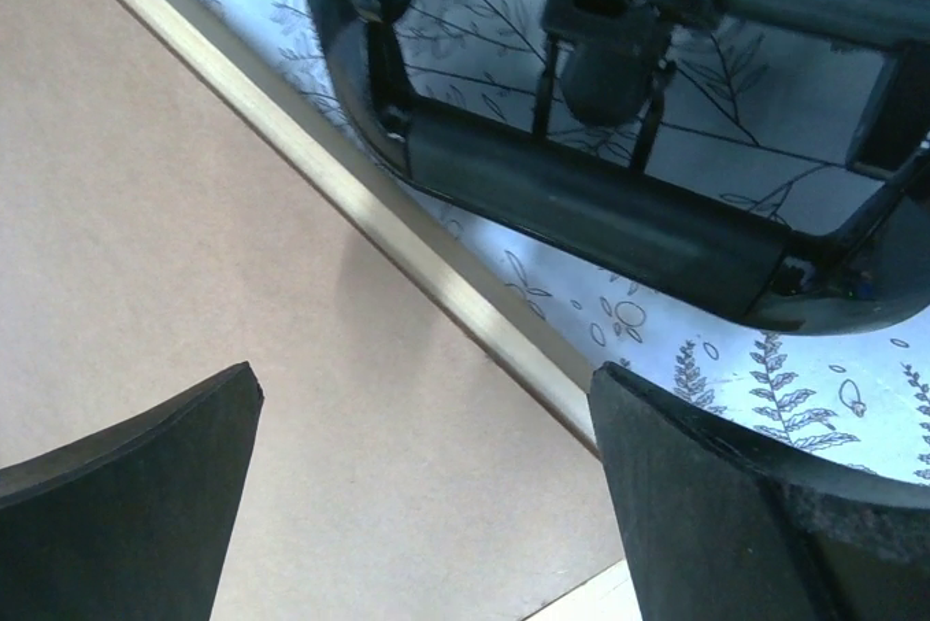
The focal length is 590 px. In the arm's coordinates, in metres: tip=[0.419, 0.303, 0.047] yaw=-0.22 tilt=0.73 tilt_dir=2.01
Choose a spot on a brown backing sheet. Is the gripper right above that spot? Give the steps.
Brown backing sheet: pixel (115, 254)
Where the gripper would land: (466, 341)
Error right in the image ≈ -0.157 m
Error up in the image ≈ 0.008 m
Image right, in the arm's axes = (cos(yaw), sin(yaw)) = (cos(-0.22), sin(-0.22)) = (0.976, -0.218)
Image up, in the arm's axes = (-sin(yaw), cos(yaw)) = (0.218, 0.976)
Move = error right * image right + error up * image up = -0.157 * (0.976, -0.218) + 0.008 * (0.218, 0.976) = (-0.151, 0.042) m
Target = tip + move = (0.419, 0.303) + (-0.151, 0.042) = (0.268, 0.345) m
Length of the move = sqrt((-0.151)^2 + 0.042^2) = 0.157 m
Lined up (within 0.02 m)? 0.157 >= 0.02, so no
